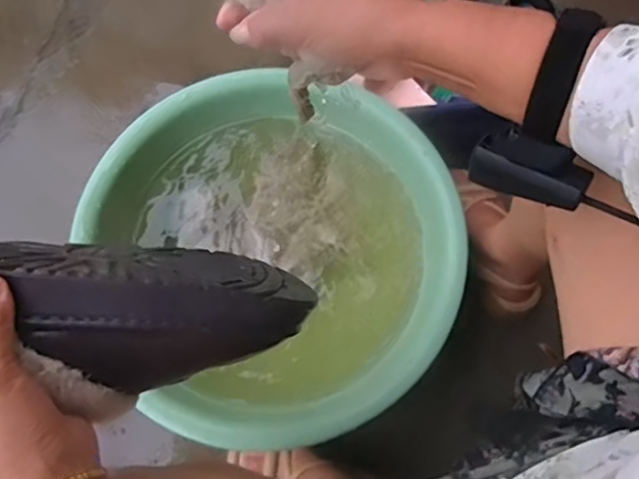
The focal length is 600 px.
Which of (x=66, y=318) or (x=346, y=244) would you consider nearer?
(x=66, y=318)

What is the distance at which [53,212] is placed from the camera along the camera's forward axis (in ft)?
2.97

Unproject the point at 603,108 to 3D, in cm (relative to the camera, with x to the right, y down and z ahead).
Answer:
(14.8, -6.8, 30.2)

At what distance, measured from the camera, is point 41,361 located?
0.36 meters

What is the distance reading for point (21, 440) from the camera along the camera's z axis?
0.32 m

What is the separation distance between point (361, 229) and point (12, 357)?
20.03 inches

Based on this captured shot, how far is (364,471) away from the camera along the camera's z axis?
73.5 cm

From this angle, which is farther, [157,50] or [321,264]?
[157,50]

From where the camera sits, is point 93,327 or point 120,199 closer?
point 93,327

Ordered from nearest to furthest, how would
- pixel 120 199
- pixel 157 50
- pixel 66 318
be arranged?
pixel 66 318
pixel 120 199
pixel 157 50

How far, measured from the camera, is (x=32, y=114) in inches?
37.64

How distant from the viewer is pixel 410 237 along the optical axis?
30.56 inches

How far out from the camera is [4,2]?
3.365 feet

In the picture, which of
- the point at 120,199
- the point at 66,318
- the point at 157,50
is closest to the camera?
the point at 66,318

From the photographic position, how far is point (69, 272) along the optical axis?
1.181ft

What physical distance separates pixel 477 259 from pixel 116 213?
0.46 m

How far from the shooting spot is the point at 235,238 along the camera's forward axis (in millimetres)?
798

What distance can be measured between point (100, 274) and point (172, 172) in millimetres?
471

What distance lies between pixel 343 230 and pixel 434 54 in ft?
1.52

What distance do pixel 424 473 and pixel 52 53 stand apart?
85.4cm

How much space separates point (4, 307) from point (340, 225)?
49.6cm

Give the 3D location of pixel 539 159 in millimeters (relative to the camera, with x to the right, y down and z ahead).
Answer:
(129, -47, 344)

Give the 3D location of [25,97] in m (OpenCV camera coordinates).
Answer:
(-0.465, -0.227, 0.963)
